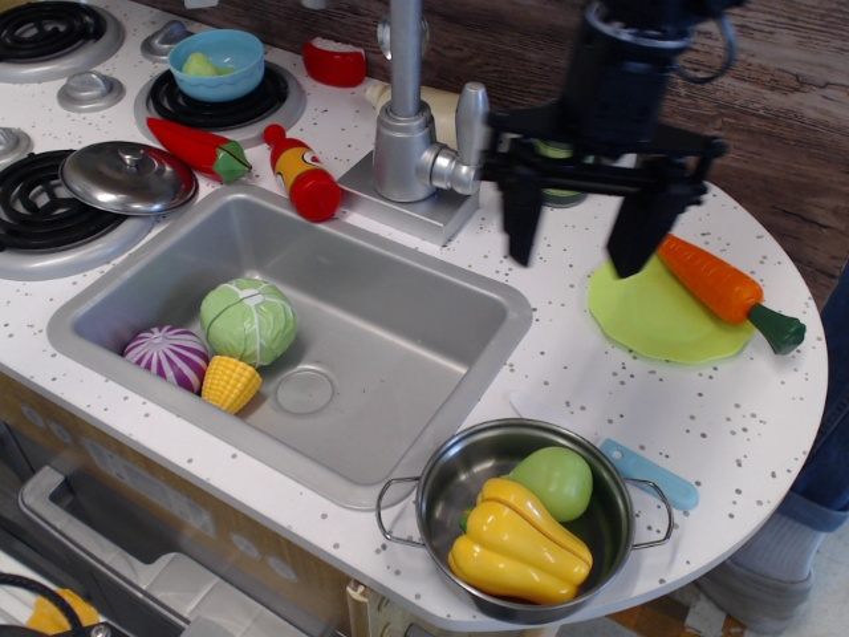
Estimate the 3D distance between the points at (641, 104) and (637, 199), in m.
0.053
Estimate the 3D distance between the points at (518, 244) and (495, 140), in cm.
4.7
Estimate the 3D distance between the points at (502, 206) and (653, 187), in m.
0.067
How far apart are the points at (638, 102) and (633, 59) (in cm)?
1.8
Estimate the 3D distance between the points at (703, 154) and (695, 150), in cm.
0.5
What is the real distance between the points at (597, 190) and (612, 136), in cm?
2.9
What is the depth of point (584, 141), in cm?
32.5
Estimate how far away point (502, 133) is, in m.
0.331
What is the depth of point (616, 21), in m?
0.298
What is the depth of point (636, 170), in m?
0.348
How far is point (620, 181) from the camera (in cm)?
34.4
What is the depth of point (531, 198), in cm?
33.7
